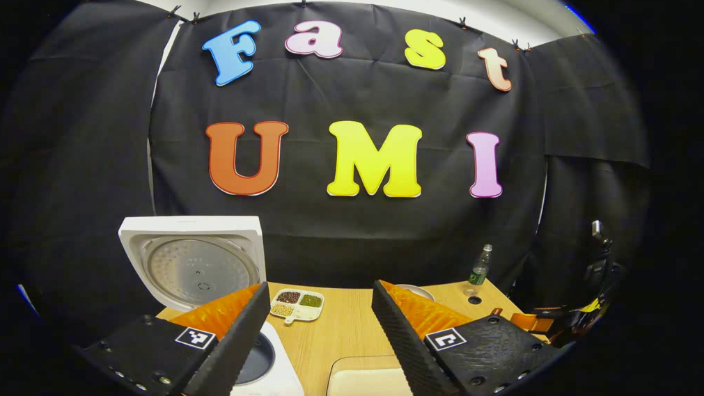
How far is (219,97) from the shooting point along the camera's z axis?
0.643 metres

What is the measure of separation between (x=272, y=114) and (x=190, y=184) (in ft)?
1.402

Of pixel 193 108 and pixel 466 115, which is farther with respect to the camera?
pixel 466 115

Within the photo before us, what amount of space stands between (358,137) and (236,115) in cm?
45.8

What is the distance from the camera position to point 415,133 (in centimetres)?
76.8

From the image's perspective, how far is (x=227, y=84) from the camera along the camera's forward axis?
2.104ft

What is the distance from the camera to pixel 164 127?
22.98 inches

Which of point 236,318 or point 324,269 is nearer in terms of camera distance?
point 236,318

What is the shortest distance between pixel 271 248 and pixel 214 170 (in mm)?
388

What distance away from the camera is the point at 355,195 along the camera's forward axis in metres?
0.787

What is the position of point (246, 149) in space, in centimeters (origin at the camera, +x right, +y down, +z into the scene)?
(-37.1, -19.2, 70.3)

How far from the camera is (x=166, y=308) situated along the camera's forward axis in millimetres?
390

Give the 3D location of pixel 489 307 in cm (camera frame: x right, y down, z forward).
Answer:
(47.3, 41.8, 55.7)

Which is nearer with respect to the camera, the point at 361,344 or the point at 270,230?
the point at 361,344

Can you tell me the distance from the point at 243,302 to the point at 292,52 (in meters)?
0.904

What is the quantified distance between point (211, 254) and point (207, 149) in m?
0.586

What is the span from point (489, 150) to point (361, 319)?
833 millimetres

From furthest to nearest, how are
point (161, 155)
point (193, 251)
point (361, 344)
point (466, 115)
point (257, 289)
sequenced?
1. point (466, 115)
2. point (161, 155)
3. point (361, 344)
4. point (193, 251)
5. point (257, 289)

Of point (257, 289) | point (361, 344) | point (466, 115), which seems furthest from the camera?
point (466, 115)

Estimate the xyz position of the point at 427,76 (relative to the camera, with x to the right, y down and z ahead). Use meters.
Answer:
(0.314, -0.535, 0.718)

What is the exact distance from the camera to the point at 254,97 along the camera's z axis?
0.678 meters

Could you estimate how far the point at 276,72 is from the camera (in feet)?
2.203

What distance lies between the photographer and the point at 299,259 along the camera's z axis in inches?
30.49
